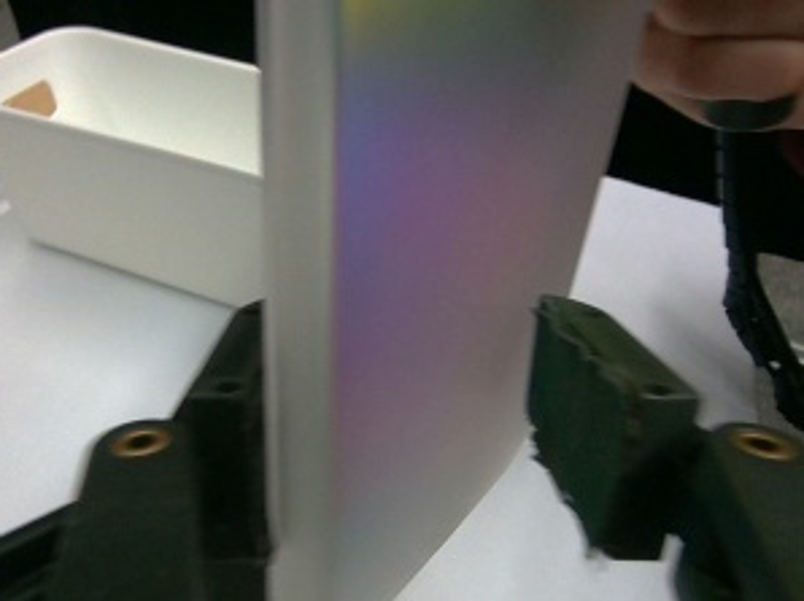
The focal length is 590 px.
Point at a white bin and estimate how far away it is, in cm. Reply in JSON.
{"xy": [114, 163], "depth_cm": 27.0}
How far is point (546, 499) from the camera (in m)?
0.258
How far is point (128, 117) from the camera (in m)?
0.365
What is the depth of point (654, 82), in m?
0.165
